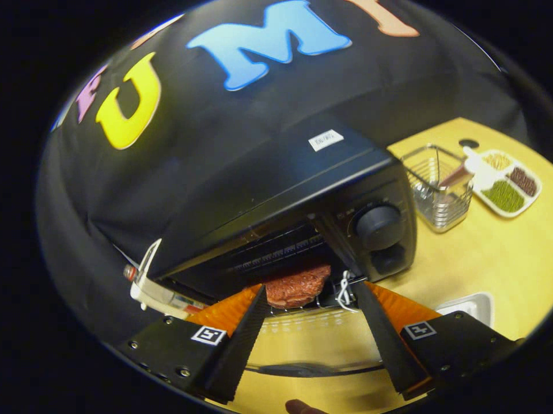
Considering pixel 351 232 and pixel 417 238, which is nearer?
pixel 351 232

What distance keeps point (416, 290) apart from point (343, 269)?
0.339 feet

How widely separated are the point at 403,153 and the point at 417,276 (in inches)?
12.59

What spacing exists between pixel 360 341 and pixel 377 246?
0.509 ft

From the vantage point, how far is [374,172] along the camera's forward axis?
9.4 centimetres

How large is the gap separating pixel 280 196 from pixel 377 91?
16.19 inches

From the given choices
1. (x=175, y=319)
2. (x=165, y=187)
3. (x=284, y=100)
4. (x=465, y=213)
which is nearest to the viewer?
(x=175, y=319)

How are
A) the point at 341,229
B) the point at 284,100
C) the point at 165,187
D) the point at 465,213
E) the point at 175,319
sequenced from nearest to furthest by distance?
the point at 175,319
the point at 341,229
the point at 465,213
the point at 284,100
the point at 165,187

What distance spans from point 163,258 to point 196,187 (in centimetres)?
31.7

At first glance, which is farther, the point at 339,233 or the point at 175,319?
the point at 339,233

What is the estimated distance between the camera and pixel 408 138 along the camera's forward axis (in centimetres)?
35.5

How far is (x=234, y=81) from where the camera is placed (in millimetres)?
314

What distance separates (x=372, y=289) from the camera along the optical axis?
0.111 meters

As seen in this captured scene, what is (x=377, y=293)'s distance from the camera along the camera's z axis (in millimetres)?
104

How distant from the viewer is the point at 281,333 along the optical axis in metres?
0.222

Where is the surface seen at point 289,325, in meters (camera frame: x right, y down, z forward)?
(0.011, 0.206, 0.227)

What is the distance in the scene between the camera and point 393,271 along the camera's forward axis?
0.158 meters

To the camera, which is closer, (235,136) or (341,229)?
(341,229)

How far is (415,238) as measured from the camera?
0.137m

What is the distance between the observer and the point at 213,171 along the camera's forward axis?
44.1 cm

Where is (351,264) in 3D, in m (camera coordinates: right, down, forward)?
(0.070, 0.062, 0.156)

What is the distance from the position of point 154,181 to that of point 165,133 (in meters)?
0.166

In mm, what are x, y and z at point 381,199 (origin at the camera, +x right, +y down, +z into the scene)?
(68, -6, 105)
